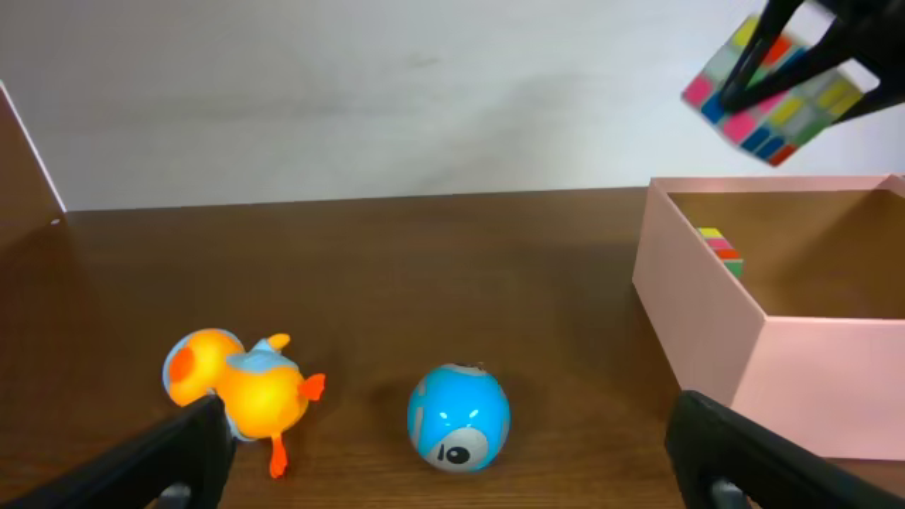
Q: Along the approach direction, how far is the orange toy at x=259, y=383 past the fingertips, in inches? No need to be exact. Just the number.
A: 5
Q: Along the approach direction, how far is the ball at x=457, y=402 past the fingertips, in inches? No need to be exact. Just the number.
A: 4
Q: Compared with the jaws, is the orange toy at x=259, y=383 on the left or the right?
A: left
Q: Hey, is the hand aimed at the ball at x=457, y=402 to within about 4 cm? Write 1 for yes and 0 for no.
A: 0
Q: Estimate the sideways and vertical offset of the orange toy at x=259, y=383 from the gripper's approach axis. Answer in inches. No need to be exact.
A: 5 left, 5 down
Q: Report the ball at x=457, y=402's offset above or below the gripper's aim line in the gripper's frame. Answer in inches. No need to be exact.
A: 4 down
